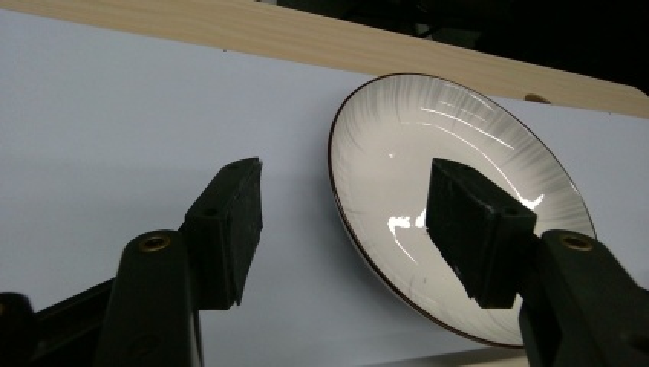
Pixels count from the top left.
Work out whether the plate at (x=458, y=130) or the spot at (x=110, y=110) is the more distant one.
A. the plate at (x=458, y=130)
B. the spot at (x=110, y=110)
A.
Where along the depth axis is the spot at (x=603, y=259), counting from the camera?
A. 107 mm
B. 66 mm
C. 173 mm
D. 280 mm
B.
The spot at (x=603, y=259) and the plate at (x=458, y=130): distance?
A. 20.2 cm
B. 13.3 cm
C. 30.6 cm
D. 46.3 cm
A.
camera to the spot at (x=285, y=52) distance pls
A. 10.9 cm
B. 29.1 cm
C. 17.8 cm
B.
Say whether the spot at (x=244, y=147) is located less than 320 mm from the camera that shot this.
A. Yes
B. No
A.
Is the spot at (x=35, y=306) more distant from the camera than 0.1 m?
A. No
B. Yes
B.
